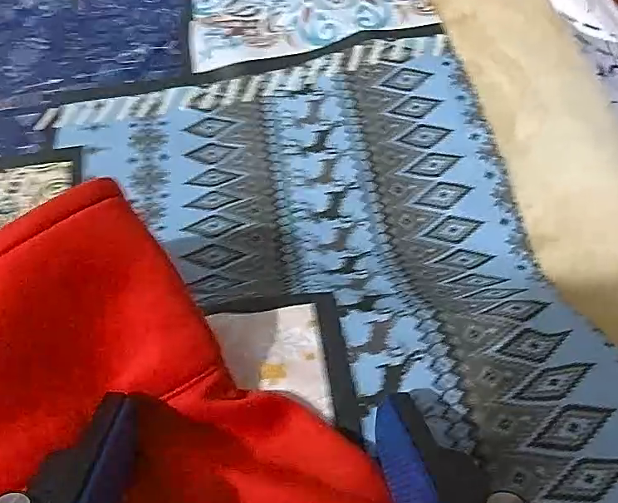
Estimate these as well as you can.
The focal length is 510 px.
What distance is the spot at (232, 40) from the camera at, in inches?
9.6

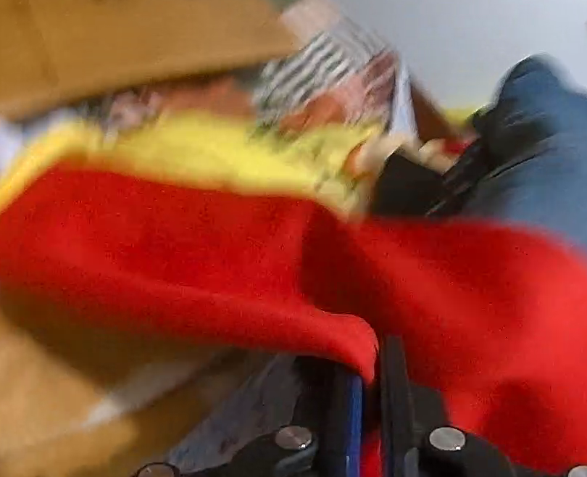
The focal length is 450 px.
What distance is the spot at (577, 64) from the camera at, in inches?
41.3

